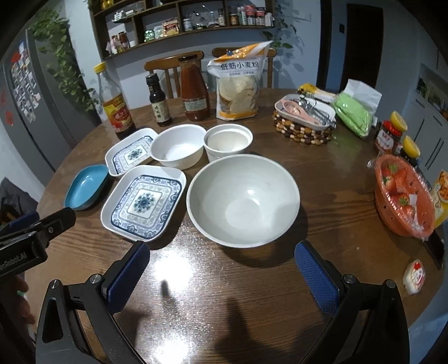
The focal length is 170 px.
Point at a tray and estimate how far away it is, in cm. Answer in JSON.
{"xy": [137, 211], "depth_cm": 27.3}
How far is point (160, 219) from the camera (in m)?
0.260
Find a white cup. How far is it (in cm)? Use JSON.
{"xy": [226, 139], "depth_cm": 30.9}
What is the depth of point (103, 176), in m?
0.332
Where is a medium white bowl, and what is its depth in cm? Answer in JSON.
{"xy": [243, 200], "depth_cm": 25.9}
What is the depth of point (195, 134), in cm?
34.2
